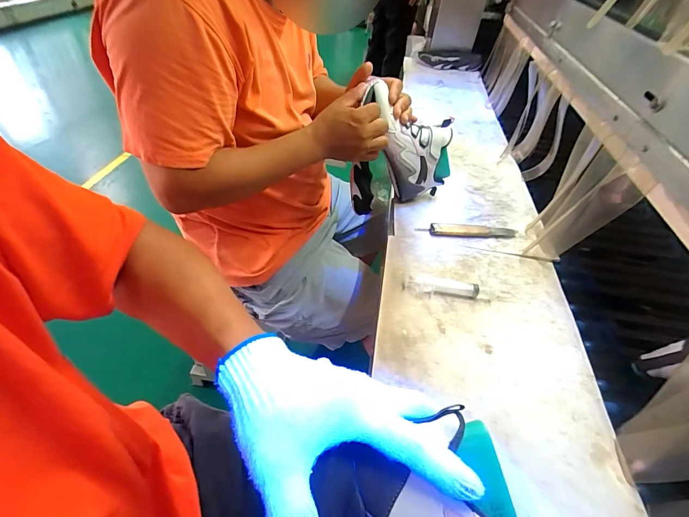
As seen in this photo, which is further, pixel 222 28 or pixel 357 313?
pixel 357 313

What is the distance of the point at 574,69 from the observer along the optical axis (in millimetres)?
731

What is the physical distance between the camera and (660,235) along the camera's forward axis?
0.810 metres

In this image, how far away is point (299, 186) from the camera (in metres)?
0.710

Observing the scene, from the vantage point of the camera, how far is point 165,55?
0.422m

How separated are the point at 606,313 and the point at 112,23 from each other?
0.855 m

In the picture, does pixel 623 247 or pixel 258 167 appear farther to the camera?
pixel 623 247

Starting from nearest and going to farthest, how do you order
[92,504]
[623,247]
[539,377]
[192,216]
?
[92,504], [539,377], [192,216], [623,247]

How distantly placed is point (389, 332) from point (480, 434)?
236 millimetres

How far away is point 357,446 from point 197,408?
1.246 ft

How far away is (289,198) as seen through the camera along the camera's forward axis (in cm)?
70.9

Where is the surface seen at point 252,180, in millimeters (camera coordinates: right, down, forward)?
(-136, -116, 530)

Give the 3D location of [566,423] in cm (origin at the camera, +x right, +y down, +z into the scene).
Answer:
(26.8, 19.9, 43.1)

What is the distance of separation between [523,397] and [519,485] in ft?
0.341

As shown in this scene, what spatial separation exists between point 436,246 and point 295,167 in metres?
0.284

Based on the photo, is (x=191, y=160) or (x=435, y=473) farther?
(x=191, y=160)

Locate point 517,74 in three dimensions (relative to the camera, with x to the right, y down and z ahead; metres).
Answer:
(0.524, -0.557, 1.082)

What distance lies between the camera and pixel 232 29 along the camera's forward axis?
450mm

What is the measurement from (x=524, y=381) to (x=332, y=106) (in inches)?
19.38

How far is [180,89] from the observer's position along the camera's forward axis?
44.5 centimetres

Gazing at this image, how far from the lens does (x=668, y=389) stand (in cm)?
38.4

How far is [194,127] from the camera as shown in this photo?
47.2 cm

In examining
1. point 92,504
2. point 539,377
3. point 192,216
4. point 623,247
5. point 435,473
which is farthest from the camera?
point 623,247
